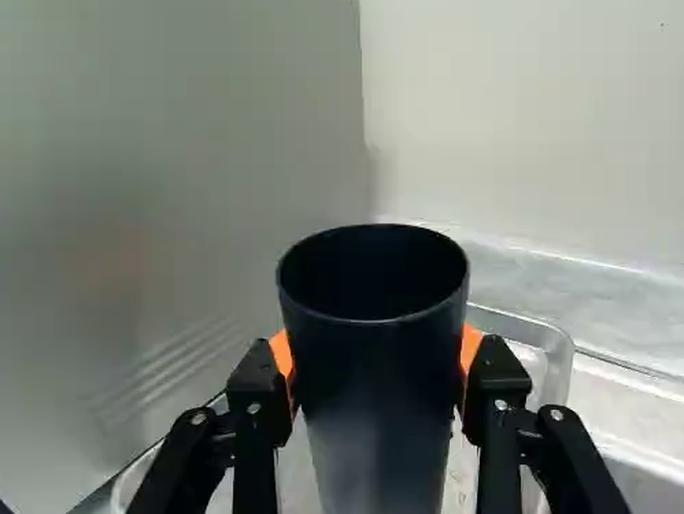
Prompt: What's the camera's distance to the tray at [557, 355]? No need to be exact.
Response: approx. 30 centimeters

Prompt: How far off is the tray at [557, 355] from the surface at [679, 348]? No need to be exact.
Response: approx. 11 centimeters

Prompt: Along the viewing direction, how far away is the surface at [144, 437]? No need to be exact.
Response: approx. 23 centimeters

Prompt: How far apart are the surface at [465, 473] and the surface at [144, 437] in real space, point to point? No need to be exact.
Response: approx. 22 centimeters

